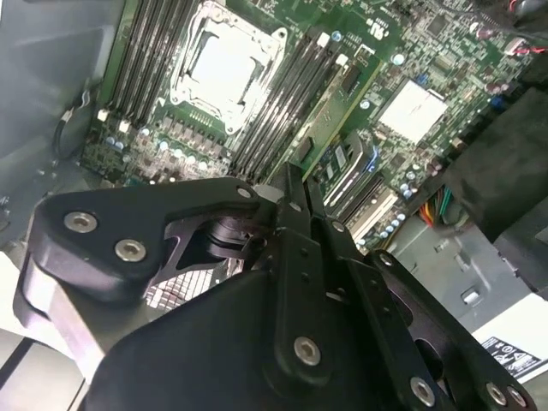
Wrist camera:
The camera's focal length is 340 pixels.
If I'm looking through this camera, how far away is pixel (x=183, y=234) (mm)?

95 mm

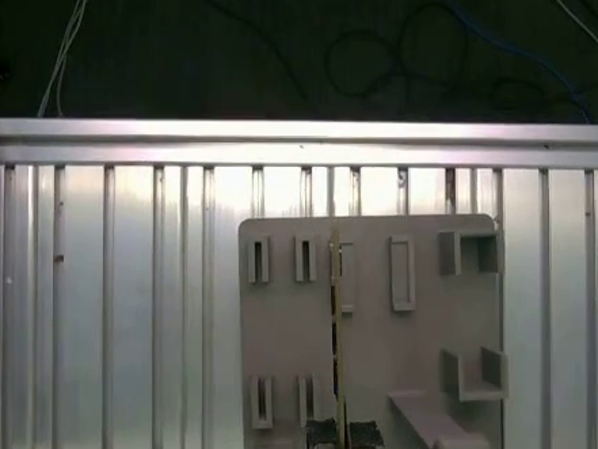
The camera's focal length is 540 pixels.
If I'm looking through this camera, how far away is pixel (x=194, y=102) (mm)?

1280 mm

